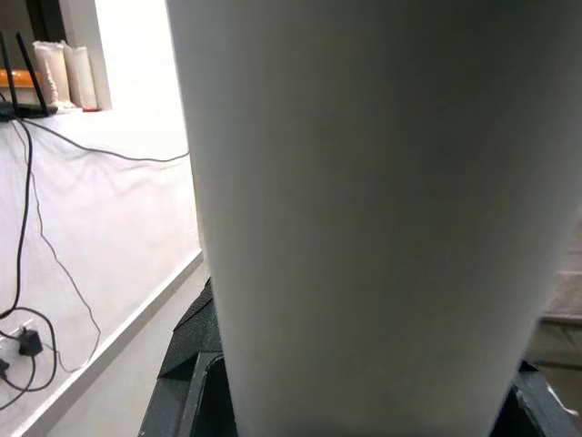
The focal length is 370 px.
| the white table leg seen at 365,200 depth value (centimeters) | 5.2 |
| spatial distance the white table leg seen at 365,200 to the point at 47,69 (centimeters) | 121.2 |
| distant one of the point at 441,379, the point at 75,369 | point at 75,369 |
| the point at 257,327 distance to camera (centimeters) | 6.6 |
